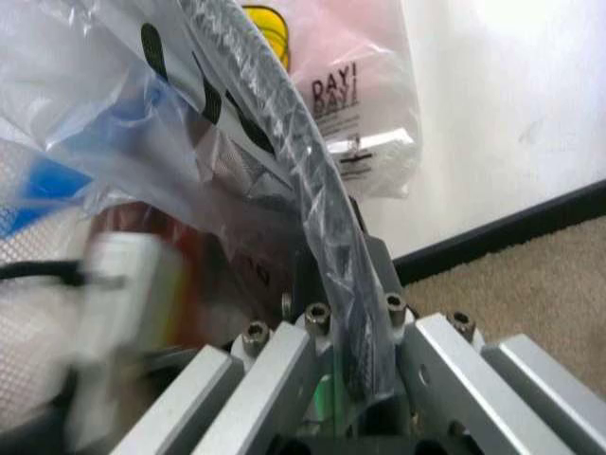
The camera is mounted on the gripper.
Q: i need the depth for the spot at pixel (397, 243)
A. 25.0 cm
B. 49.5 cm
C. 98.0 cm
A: B
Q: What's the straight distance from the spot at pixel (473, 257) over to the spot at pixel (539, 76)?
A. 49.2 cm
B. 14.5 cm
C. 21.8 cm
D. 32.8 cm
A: C
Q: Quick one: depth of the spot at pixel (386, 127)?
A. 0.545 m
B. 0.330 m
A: B
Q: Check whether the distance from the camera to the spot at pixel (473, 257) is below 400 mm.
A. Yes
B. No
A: B
